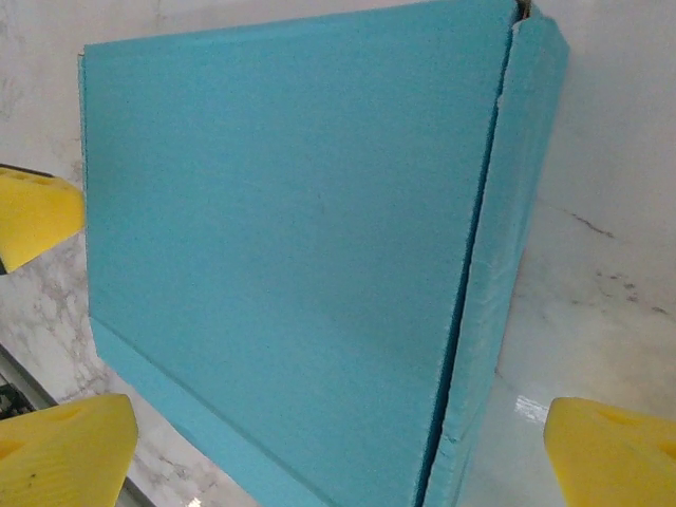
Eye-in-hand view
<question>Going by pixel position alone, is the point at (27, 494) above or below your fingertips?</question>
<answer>Below.</answer>
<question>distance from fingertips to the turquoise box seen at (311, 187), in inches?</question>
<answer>2.2 in.</answer>
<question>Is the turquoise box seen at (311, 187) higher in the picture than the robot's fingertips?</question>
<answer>Yes.</answer>
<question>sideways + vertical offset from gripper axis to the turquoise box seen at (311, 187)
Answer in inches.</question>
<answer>Left 0.3 in, up 1.7 in.</answer>
